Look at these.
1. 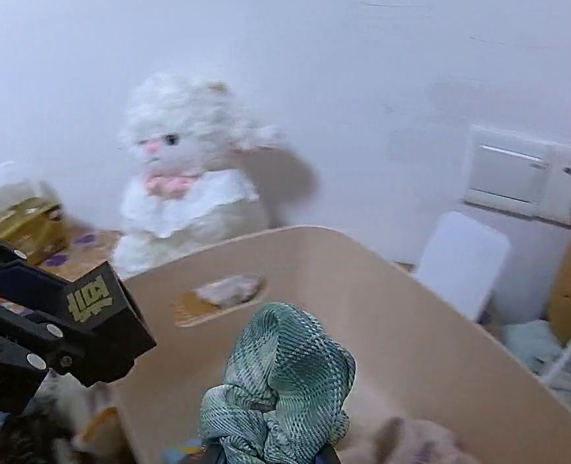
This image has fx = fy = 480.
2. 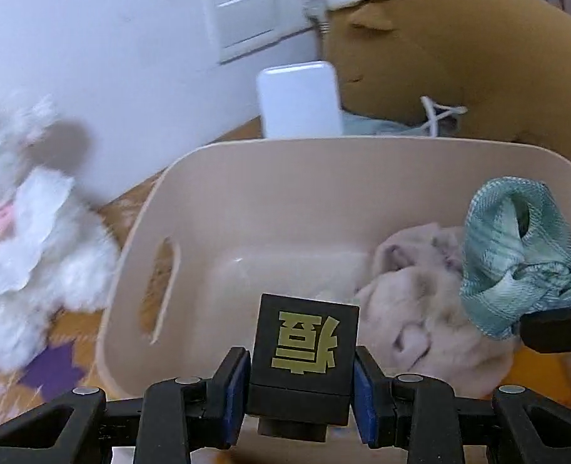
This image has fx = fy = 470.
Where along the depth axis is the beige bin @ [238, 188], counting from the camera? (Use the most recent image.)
0.358 metres
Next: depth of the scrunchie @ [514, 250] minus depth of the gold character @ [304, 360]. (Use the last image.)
0.021 metres
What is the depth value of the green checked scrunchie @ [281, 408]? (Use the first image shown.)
0.130 metres
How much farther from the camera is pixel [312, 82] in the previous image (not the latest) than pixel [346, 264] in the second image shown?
0.109 metres
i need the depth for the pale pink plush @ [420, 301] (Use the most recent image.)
0.256 metres
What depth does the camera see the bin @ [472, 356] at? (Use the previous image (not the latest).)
0.285 metres
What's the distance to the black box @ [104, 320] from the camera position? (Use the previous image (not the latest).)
0.180 metres
